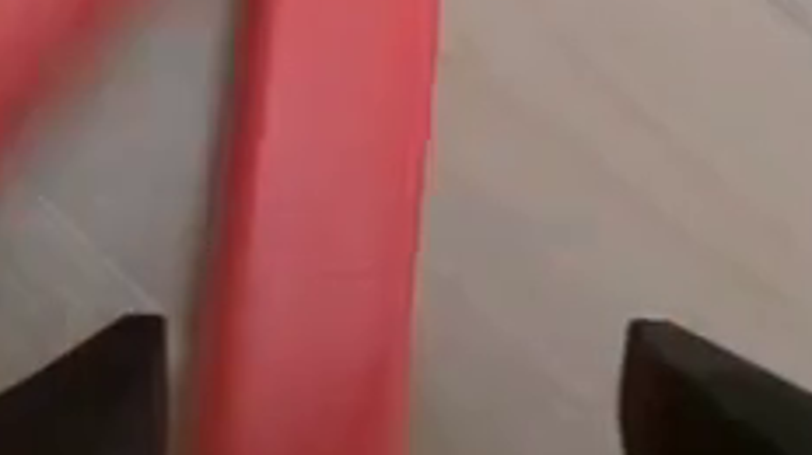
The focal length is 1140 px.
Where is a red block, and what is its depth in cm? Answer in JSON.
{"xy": [306, 316], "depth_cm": 13.2}
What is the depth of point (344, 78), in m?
0.137
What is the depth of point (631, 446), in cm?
10.3
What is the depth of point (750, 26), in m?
0.166
